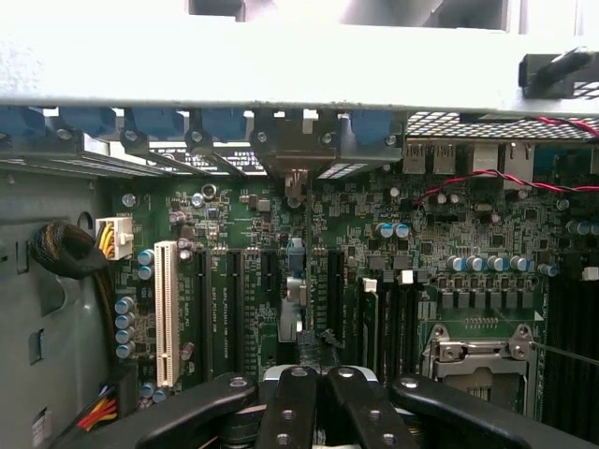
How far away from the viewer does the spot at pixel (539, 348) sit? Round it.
24 cm
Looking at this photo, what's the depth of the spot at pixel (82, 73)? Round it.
7 cm
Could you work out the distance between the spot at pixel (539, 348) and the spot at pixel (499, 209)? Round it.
9 cm
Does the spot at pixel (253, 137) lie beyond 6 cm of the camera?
Yes
